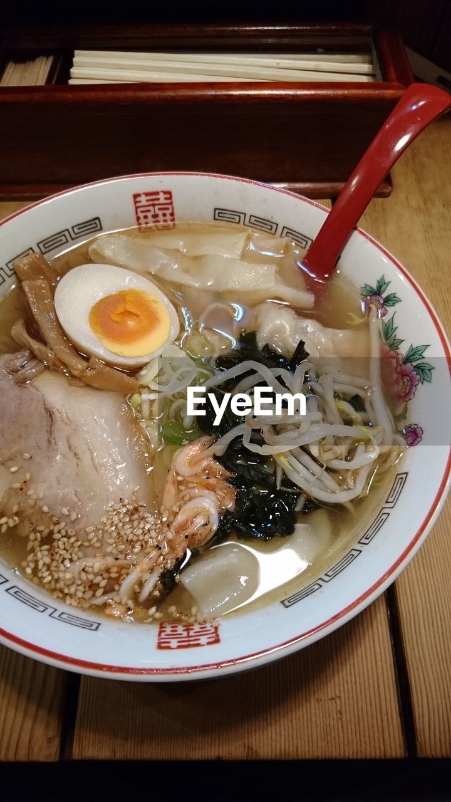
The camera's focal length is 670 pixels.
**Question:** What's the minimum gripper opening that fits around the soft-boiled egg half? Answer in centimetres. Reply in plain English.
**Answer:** 4.2 centimeters wide.

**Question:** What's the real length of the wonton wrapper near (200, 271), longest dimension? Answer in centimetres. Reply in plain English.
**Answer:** 11.1 centimeters.

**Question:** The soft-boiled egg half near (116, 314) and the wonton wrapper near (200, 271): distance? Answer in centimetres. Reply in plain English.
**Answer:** 4.8 centimeters

